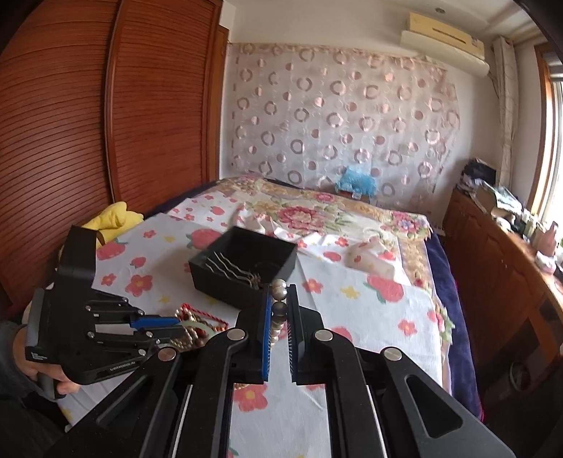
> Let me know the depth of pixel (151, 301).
about 0.29 m
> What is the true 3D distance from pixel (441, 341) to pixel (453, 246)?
about 1.40 m
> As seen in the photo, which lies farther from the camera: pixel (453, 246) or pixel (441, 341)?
pixel (453, 246)
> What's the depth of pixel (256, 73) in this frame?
about 1.86 m
